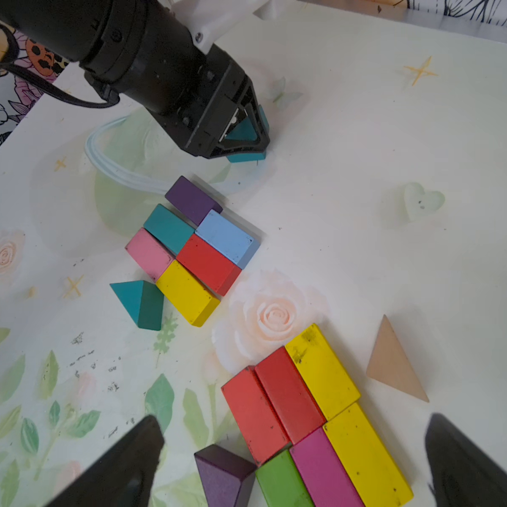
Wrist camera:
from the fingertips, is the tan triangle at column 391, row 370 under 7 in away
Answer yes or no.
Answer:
yes
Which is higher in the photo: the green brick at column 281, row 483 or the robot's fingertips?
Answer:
the robot's fingertips
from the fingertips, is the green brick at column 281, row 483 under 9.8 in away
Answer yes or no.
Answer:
yes
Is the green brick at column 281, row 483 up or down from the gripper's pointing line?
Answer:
down
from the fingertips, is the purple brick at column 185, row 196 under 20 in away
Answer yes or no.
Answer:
yes
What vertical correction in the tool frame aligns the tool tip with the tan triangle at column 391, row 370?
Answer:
2.1 in down
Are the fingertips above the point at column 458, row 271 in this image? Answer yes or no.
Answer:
no
